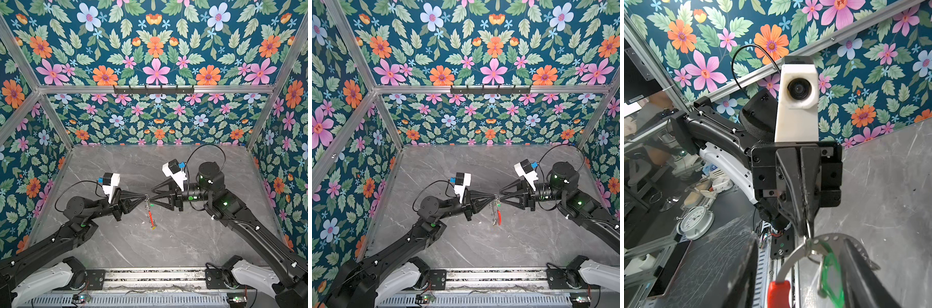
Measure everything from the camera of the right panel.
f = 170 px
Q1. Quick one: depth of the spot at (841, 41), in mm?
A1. around 570 mm

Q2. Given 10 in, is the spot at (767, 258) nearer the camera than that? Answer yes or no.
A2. no

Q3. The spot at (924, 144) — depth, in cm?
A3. around 53.0 cm

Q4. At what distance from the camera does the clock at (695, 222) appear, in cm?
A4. around 71.0 cm

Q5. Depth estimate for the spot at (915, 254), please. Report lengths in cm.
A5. around 34.2 cm

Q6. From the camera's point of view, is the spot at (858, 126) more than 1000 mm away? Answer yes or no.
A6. no

